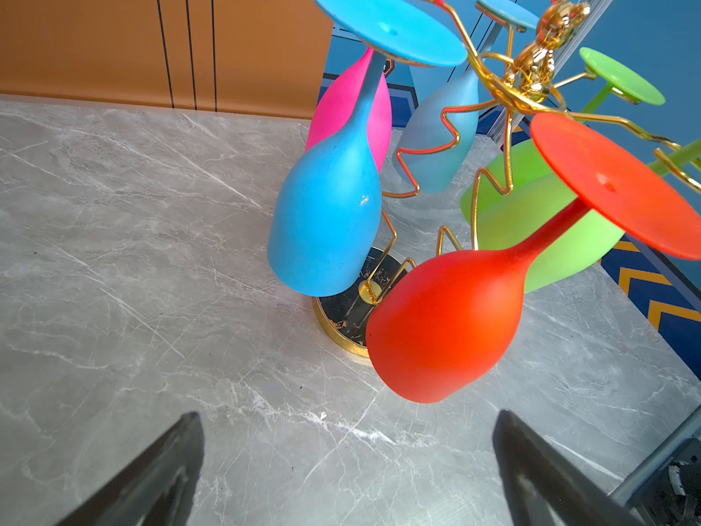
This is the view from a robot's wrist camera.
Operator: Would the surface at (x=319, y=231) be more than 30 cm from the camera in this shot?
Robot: No.
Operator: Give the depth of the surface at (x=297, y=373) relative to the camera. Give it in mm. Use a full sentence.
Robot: In this image, the depth of the surface at (x=297, y=373) is roughly 342 mm.
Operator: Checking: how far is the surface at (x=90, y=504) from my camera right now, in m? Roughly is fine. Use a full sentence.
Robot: The estimated depth of the surface at (x=90, y=504) from the camera is 0.06 m.
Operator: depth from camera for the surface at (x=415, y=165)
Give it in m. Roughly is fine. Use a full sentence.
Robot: Relative to the camera, the surface at (x=415, y=165) sits at a depth of 0.34 m.
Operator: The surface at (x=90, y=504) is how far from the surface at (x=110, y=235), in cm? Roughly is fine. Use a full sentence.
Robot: Measured in 3D, the distance from the surface at (x=110, y=235) to the surface at (x=90, y=504) is 39 cm.
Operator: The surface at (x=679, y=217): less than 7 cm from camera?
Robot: No.
